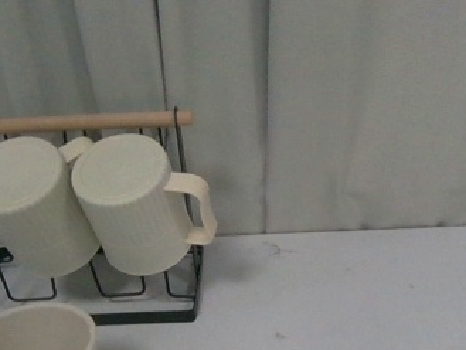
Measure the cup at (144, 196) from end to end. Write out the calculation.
Physical size ≈ 11.7 cm
Endpoints: (115, 135), (176, 262)
Size in the image = sqrt((176 - 115)^2 + (262 - 135)^2) = 141 px
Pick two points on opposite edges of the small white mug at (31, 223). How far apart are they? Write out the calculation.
Physical size ≈ 11.3 cm
Endpoints: (26, 136), (35, 272)
Size in the image = sqrt((35 - 26)^2 + (272 - 136)^2) = 136 px
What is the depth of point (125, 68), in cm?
50.8
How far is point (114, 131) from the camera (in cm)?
50.2
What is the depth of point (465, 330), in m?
0.498
